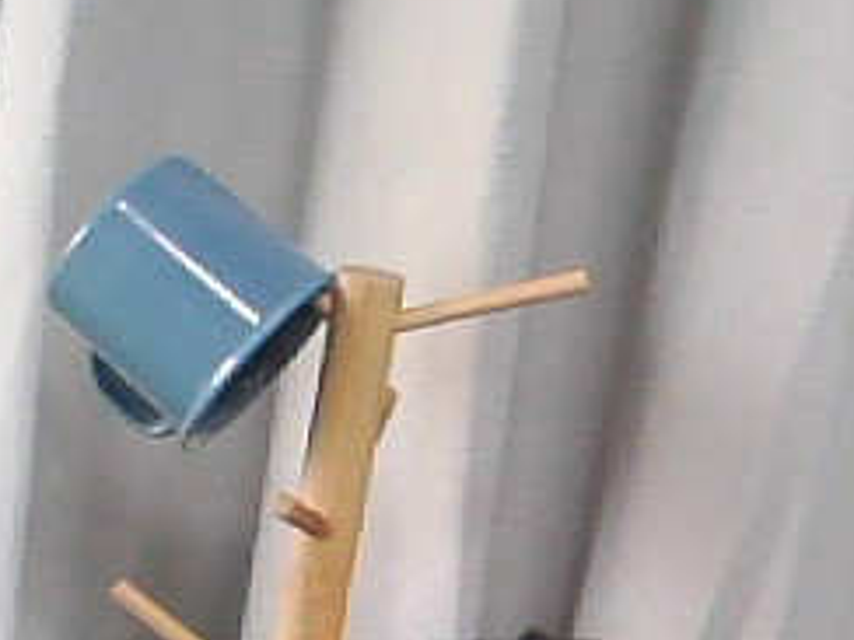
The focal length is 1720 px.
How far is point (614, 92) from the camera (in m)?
0.653
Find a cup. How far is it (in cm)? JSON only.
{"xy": [187, 295], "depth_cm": 53.2}
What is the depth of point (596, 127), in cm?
65.3
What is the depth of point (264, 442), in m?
0.705
